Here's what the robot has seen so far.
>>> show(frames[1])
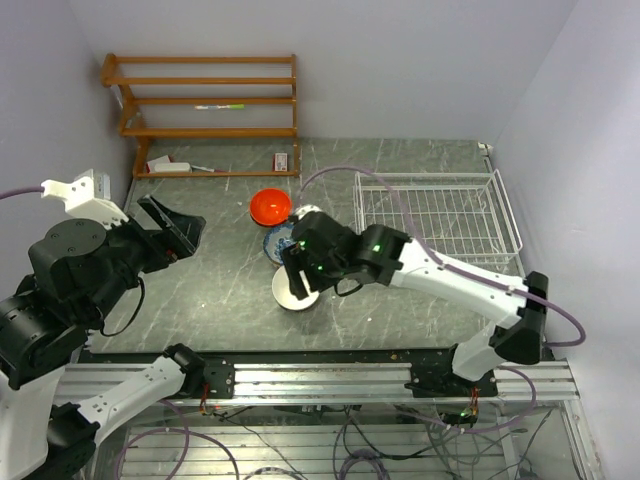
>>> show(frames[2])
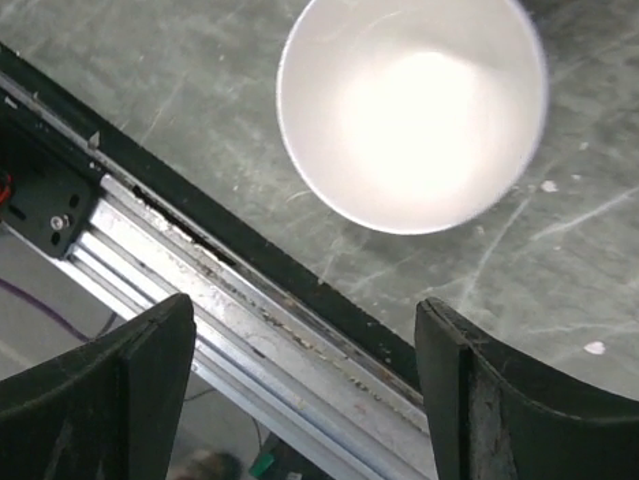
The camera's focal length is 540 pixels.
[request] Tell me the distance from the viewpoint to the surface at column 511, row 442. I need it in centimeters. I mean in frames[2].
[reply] Approx. 7.9 cm.
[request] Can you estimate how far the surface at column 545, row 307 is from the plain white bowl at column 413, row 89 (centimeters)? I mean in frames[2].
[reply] Approx. 16.2 cm.
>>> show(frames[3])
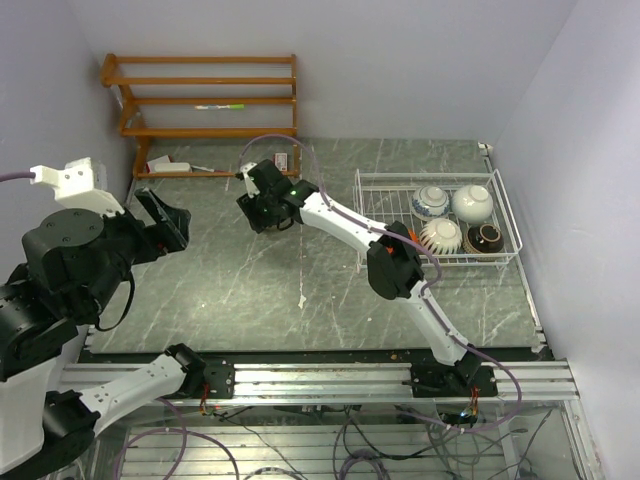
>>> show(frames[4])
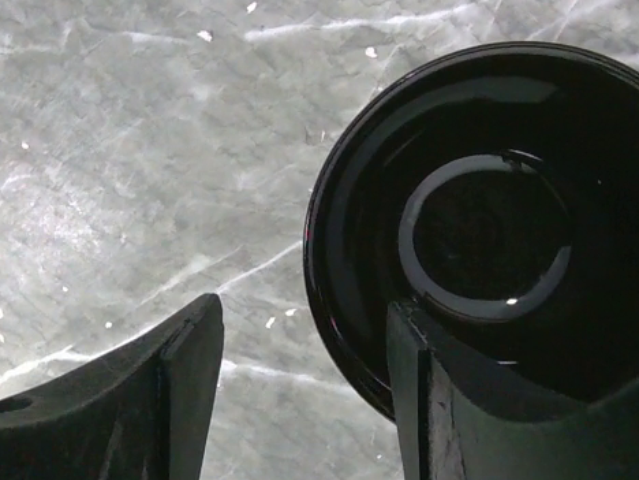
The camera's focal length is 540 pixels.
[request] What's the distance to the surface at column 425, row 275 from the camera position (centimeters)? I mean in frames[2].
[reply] Approx. 34.5 cm.
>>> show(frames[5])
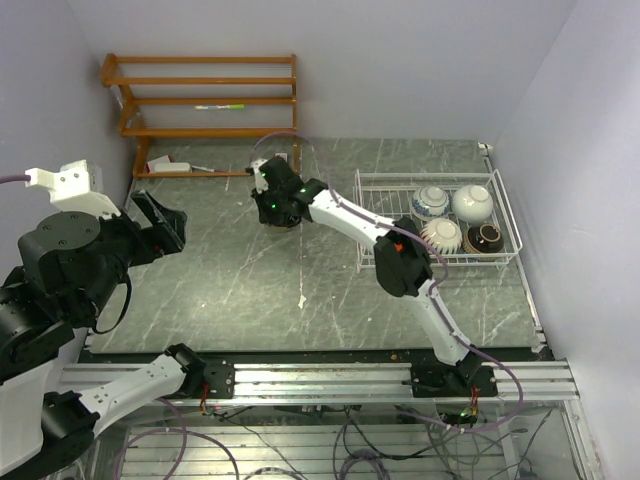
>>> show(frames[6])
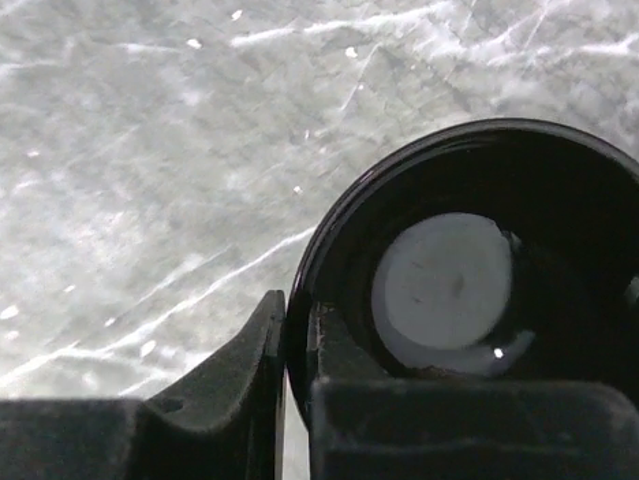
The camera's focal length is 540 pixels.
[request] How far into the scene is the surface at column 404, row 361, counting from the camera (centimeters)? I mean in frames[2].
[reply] Approx. 37.9 cm.
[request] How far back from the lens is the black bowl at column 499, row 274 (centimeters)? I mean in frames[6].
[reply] Approx. 18.2 cm.
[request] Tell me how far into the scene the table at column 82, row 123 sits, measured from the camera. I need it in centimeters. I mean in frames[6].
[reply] Approx. 22.2 cm.
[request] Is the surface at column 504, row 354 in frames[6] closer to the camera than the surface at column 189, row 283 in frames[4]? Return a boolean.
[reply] True
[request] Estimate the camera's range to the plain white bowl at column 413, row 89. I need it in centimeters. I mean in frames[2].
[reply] Approx. 27.3 cm.
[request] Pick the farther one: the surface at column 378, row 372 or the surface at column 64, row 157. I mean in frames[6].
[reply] The surface at column 64, row 157.
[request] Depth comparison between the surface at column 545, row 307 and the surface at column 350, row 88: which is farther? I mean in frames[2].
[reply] The surface at column 545, row 307.
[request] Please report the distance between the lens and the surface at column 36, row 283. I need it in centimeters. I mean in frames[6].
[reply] Approx. 23.5 cm.
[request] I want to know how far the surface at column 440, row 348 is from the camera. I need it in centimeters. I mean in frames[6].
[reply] Approx. 18.8 cm.
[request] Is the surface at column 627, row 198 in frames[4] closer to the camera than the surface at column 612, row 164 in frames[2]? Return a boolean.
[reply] True
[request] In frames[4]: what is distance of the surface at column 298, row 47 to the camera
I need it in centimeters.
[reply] Approx. 19.8 cm.
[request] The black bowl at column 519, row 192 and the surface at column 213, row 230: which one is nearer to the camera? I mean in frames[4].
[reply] The black bowl at column 519, row 192.
